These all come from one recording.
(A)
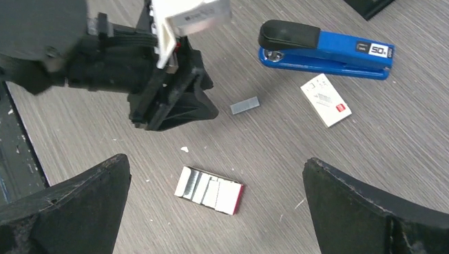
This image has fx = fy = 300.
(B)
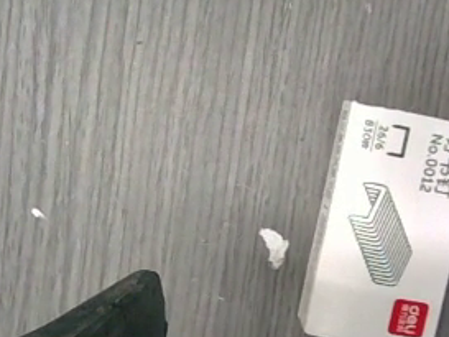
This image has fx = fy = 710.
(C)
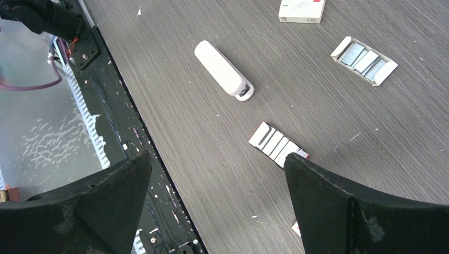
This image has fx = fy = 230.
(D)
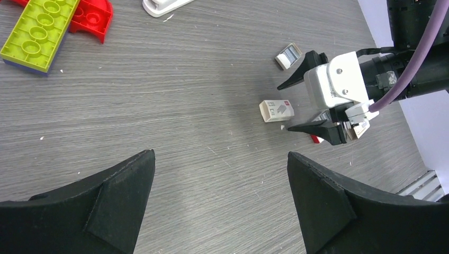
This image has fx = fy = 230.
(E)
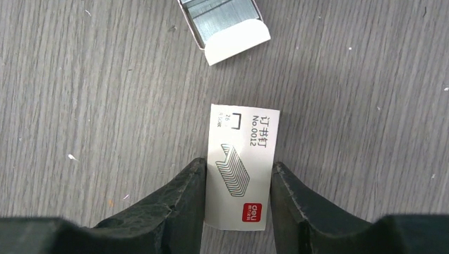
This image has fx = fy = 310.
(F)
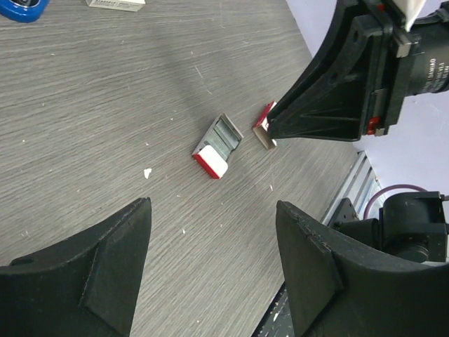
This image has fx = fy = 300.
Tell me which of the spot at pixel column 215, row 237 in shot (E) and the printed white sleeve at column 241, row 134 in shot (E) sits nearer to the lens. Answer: The printed white sleeve at column 241, row 134 in shot (E).
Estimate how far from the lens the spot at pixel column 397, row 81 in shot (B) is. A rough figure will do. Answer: 7 inches.
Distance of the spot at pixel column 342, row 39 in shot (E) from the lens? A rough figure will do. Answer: 6 inches.
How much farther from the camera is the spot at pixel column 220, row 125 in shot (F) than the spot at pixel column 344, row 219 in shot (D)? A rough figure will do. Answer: 10 inches.
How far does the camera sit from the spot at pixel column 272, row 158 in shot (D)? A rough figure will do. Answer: 14 inches.
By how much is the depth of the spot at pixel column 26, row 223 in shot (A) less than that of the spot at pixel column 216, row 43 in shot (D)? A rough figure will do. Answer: 11 inches.
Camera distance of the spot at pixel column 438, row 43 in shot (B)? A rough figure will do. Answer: 7 inches.
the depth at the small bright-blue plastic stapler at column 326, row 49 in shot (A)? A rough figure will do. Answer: 12 inches.
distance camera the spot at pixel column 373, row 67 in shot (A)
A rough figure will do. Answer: 13 inches.
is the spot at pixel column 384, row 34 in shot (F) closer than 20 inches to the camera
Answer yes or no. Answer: Yes.
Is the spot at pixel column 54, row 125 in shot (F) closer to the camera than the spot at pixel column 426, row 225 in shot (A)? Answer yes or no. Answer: No.
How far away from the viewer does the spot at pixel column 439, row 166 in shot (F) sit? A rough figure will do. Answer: 25 inches.
